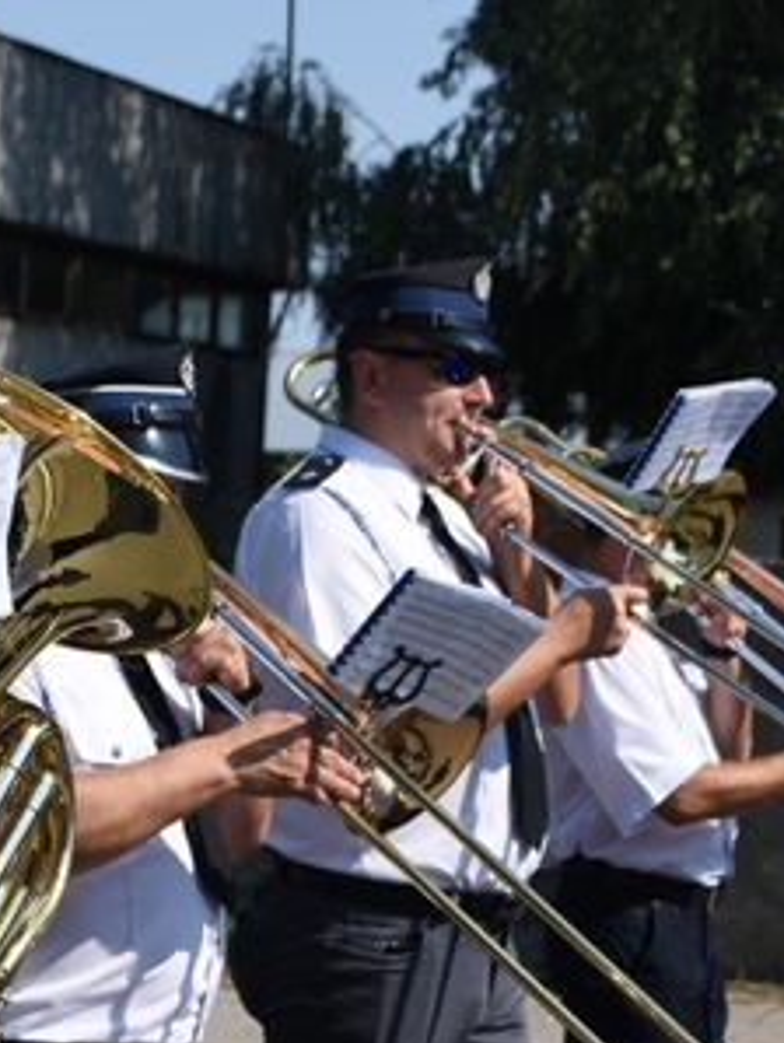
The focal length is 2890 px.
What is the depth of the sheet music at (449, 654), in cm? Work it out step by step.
Opposite edges: (483, 589), (381, 715)
Physical span ≈ 21.3 cm
Span in the image = √((483 − 381)² + (715 − 589)²) = 162 px
Depth = focal length × physical span / span in the image = 2890 × 21.3 / 162 = 380.0 cm
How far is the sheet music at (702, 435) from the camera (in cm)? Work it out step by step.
Opposite edges: (629, 487), (775, 386)
Physical span ≈ 31.5 cm
Span in the image = √((775 − 629)² + (487 − 386)²) = 178 px
Depth = focal length × physical span / span in the image = 2890 × 31.5 / 178 = 511.4 cm
